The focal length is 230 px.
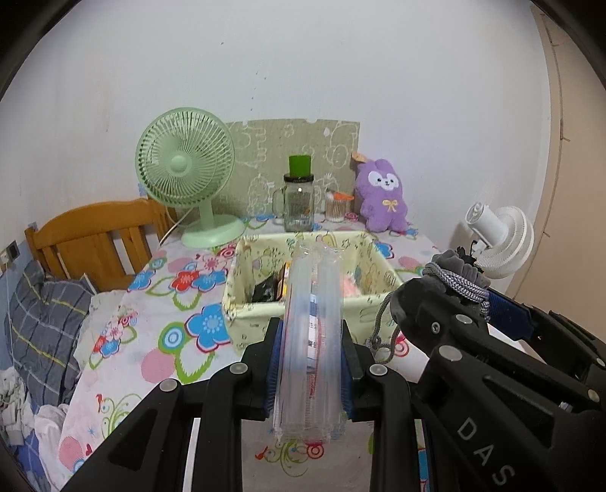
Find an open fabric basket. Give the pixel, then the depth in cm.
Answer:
(383, 261), 28.9 cm

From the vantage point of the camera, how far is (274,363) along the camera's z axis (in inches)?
3.36

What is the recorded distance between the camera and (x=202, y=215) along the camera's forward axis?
53.8 cm

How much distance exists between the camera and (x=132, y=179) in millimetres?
549

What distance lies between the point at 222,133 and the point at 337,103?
351 millimetres

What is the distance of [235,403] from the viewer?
0.208 feet

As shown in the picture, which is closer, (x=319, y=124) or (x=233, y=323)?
(x=233, y=323)

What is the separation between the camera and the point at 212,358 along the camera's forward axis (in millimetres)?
269

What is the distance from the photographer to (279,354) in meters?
0.095

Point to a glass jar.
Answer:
(298, 206)

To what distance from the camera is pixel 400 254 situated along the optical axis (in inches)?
19.32

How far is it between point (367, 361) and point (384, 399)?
2.3cm

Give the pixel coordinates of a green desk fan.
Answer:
[188, 178]

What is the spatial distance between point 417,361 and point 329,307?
0.757 ft

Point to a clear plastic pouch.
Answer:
(313, 333)

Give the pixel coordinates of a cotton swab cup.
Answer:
(336, 207)

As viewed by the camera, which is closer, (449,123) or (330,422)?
(330,422)

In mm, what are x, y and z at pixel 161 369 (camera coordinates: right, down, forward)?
(-192, 139, 244)

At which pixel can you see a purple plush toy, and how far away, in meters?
[383,197], 0.564 meters

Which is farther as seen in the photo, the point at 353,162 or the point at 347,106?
the point at 353,162

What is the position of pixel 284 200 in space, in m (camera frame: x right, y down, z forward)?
(-0.050, -0.153, 0.540)

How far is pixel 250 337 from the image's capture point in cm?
23.4

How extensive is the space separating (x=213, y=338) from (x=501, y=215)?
0.953 metres
